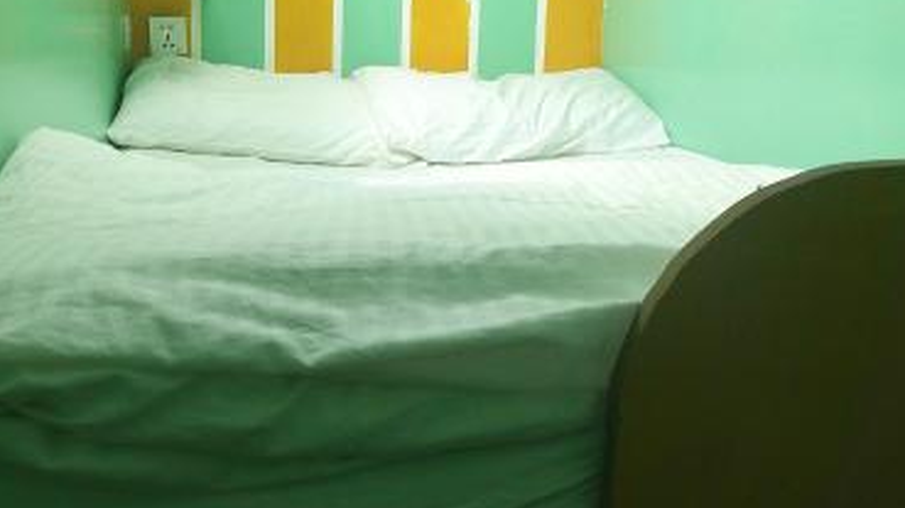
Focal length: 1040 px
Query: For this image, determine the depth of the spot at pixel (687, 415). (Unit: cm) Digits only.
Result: 97.6
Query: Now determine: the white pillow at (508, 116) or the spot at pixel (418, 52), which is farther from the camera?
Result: spot at pixel (418, 52)
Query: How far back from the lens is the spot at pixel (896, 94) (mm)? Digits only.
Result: 1571
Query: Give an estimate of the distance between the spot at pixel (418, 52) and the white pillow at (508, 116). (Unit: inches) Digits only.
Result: 17.3
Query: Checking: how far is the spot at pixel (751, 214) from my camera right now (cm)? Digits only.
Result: 95.2
